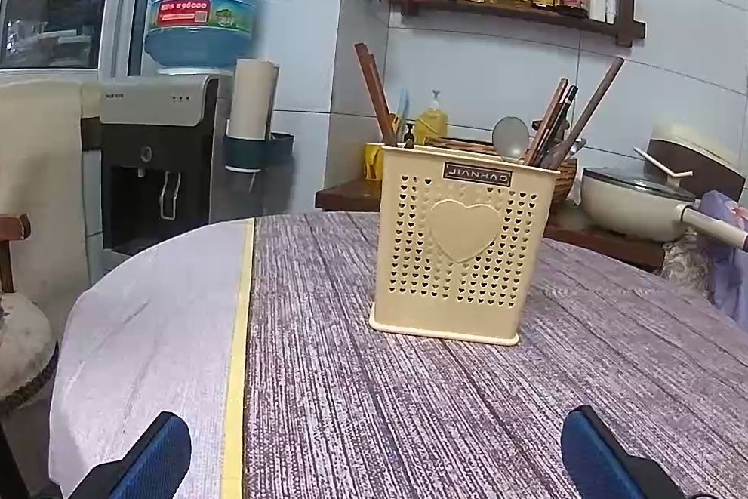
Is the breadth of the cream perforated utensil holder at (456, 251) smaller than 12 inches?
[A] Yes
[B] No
A
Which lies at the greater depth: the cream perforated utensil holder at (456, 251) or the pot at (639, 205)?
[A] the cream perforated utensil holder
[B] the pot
B
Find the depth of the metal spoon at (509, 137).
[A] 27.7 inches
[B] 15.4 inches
B
